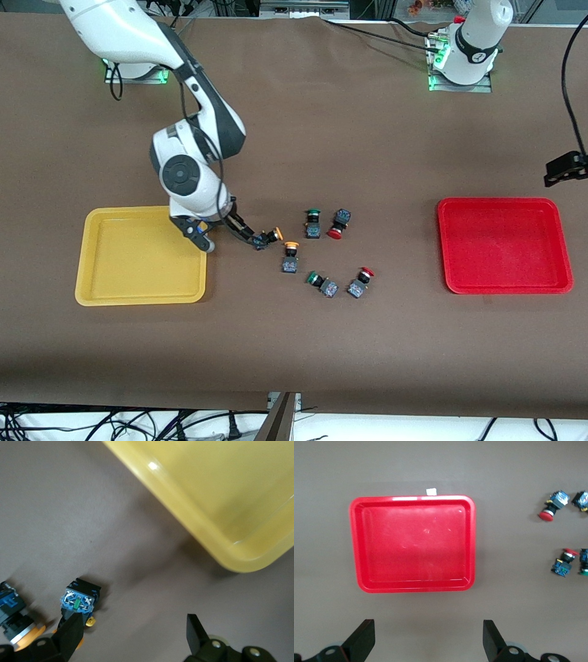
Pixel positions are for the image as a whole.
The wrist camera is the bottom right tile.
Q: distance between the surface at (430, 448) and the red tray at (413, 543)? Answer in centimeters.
approximately 25.4 centimeters
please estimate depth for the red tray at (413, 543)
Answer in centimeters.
approximately 52.5 centimeters
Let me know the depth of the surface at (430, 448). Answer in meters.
approximately 0.481 meters
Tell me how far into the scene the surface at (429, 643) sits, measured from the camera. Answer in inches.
approximately 23.0 inches
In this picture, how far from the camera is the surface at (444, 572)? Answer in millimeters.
approximately 542 millimeters
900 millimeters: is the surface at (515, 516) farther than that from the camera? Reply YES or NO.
NO
